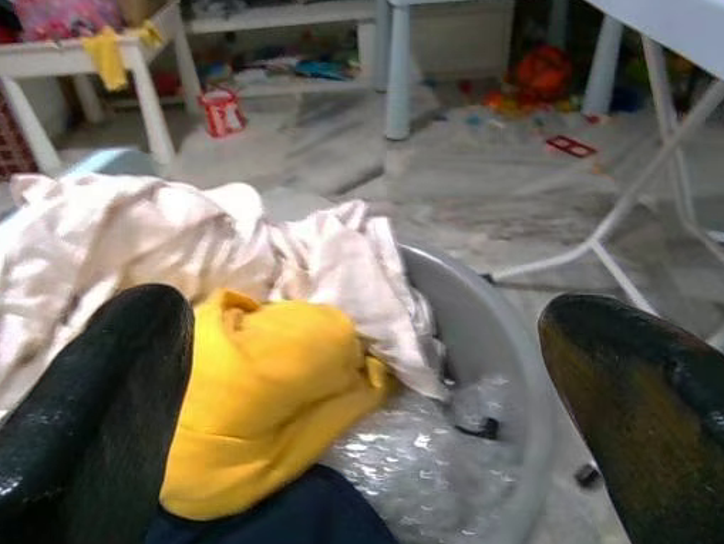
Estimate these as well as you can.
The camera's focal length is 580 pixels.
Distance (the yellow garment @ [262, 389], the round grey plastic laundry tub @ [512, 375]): 0.181m
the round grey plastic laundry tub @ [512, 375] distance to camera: 0.378m
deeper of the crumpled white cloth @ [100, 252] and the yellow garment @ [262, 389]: the crumpled white cloth
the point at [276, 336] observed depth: 0.295m
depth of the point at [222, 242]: 0.396m
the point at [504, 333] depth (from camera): 0.390m
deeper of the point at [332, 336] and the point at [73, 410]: the point at [332, 336]
